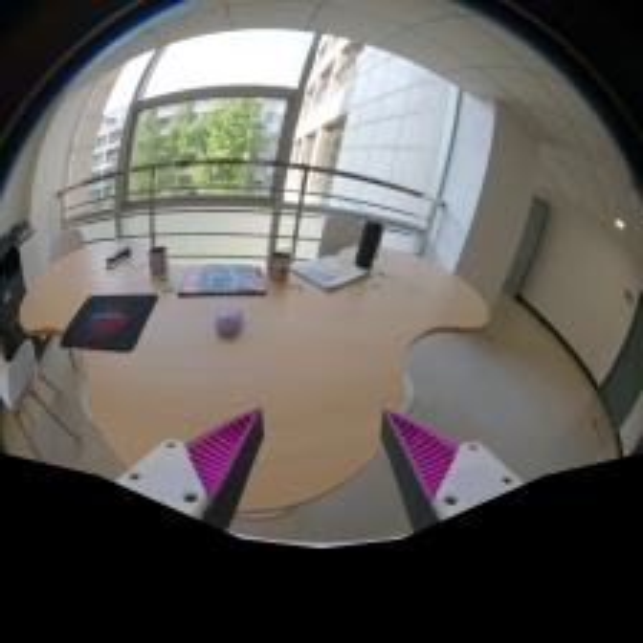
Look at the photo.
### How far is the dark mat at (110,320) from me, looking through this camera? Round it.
approx. 49 cm

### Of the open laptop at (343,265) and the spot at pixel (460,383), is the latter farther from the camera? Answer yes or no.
yes

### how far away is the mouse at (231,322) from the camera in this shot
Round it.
approx. 55 cm

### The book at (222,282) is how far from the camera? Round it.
approx. 75 cm

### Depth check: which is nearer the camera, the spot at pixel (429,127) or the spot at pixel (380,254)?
the spot at pixel (380,254)

